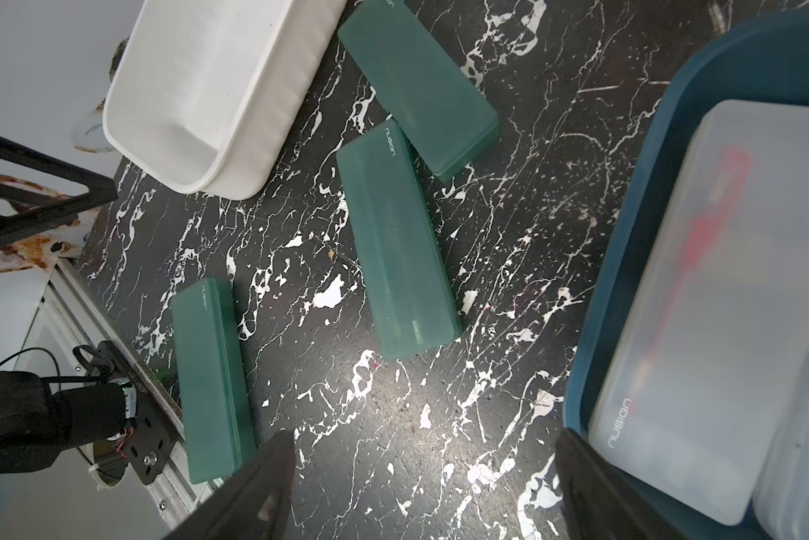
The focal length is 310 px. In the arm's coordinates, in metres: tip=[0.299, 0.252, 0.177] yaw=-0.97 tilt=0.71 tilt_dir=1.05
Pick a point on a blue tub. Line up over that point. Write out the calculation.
Blue tub: at (781, 46)
Where the gripper would land: (499, 372)
Offset right in the image: about 0.153 m
Offset up in the image: about 0.161 m
Image right, in the arm's axes = (cos(yaw), sin(yaw)) = (cos(-0.97), sin(-0.97)) = (0.565, -0.825)
Image up, in the arm's axes = (-sin(yaw), cos(yaw)) = (0.825, 0.565)
Move = offset right * image right + offset up * image up = 0.153 * (0.565, -0.825) + 0.161 * (0.825, 0.565) = (0.219, -0.035) m
New position = tip + move = (0.299, 0.252) + (0.219, -0.035) = (0.518, 0.217) m
Distance to move = sqrt(0.219^2 + (-0.035)^2) = 0.222 m
Already lined up (within 0.02 m)? 0.222 >= 0.02, so no
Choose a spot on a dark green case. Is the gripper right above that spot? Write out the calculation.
Dark green case: at (217, 424)
Where the gripper would land: (499, 372)
Offset right in the image: about -0.286 m
Offset up in the image: about -0.060 m
Image right, in the arm's axes = (cos(yaw), sin(yaw)) = (cos(-0.97), sin(-0.97)) = (0.565, -0.825)
Image up, in the arm's axes = (-sin(yaw), cos(yaw)) = (0.825, 0.565)
Move = offset right * image right + offset up * image up = -0.286 * (0.565, -0.825) + (-0.060) * (0.825, 0.565) = (-0.211, 0.202) m
New position = tip + move = (0.299, 0.252) + (-0.211, 0.202) = (0.088, 0.454) m
Distance to move = sqrt((-0.211)^2 + 0.202^2) = 0.292 m
Lined up (within 0.02 m)? 0.292 >= 0.02, so no
